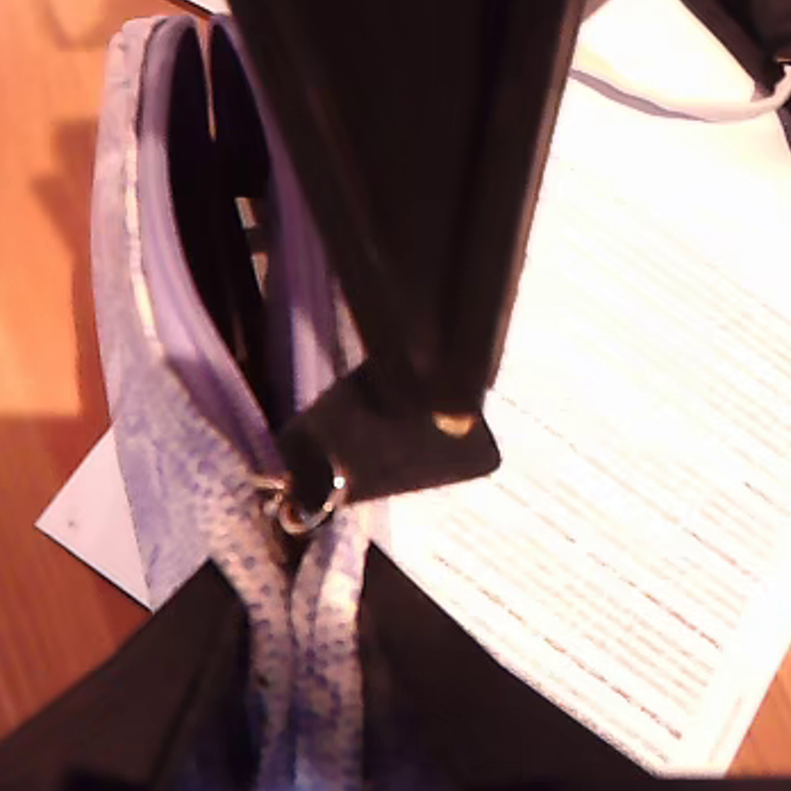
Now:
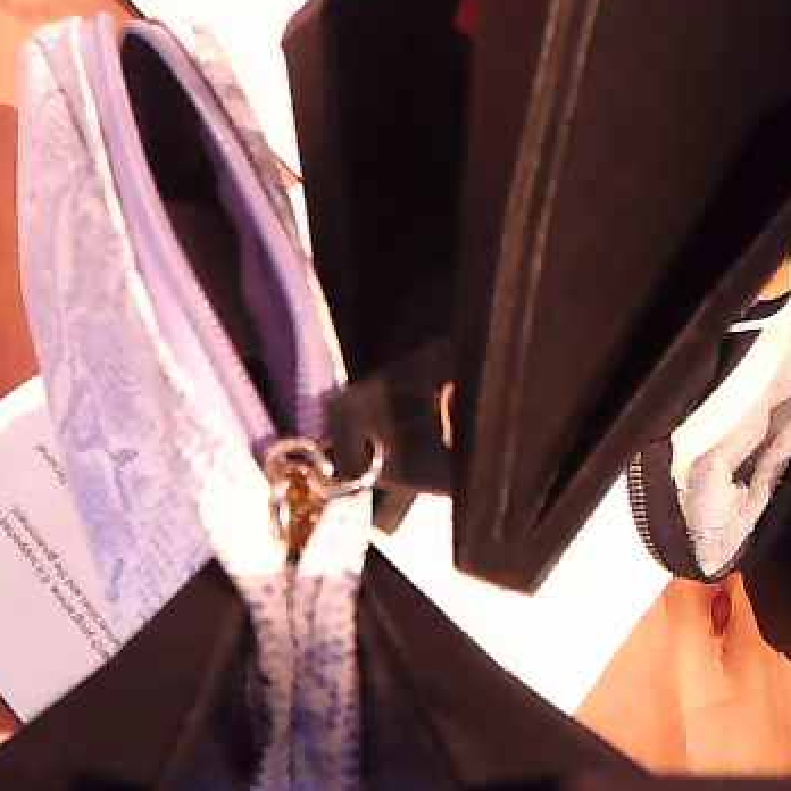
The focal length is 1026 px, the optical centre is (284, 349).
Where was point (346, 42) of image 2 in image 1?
moved
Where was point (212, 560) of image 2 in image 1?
moved
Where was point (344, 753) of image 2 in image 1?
moved
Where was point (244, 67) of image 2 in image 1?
hidden
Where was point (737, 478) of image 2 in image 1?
out of view
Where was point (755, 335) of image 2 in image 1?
out of view
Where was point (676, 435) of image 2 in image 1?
out of view
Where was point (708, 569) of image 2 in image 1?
out of view
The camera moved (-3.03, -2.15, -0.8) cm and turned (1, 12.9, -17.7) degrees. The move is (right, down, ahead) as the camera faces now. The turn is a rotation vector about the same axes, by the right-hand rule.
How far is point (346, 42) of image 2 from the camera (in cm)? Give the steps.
Same point in image 1: it moved, so can't triangulate
Estimated depth ≈ 15.4 cm
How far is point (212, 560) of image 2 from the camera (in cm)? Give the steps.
Same point in image 1: it moved, so can't triangulate
Estimated depth ≈ 12.1 cm
